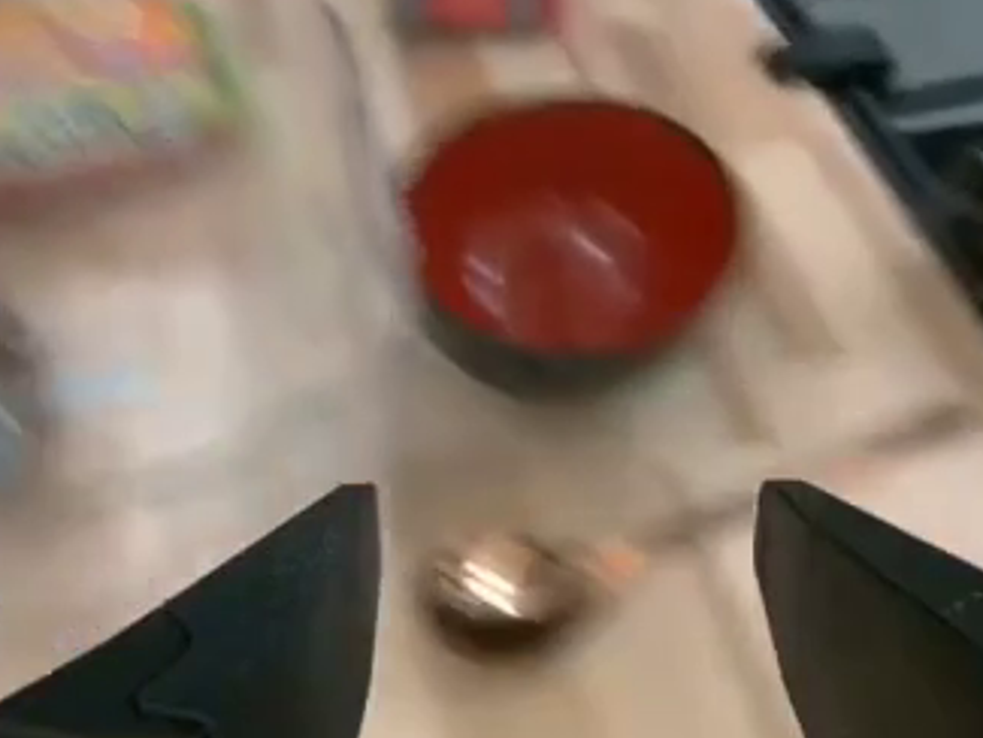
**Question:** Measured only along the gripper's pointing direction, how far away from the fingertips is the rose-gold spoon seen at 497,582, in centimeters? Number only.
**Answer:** 15.9

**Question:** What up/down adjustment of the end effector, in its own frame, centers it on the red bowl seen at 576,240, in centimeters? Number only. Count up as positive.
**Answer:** -2.7

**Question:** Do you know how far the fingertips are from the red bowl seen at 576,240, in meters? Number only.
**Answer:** 0.258

